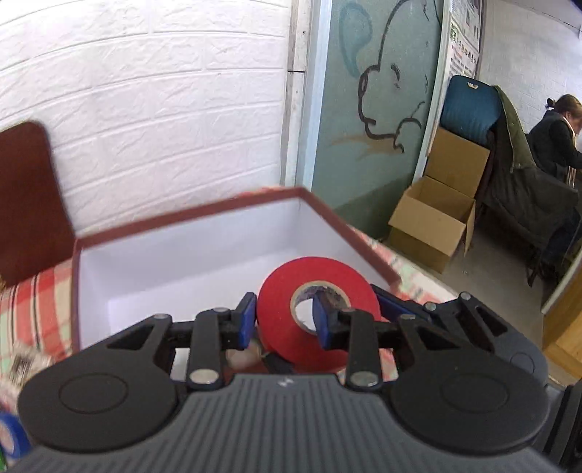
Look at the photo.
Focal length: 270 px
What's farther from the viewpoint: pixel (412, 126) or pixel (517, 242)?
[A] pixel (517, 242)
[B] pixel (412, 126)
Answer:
[A] pixel (517, 242)
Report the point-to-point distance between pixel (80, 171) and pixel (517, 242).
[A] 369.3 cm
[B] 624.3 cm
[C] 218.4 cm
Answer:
[C] 218.4 cm
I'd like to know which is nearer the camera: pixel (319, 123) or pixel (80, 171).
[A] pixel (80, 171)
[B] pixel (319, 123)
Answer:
[A] pixel (80, 171)
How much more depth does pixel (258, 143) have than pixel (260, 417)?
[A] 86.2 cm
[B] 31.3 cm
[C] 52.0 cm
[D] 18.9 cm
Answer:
[C] 52.0 cm
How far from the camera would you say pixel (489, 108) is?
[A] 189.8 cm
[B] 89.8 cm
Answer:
[B] 89.8 cm
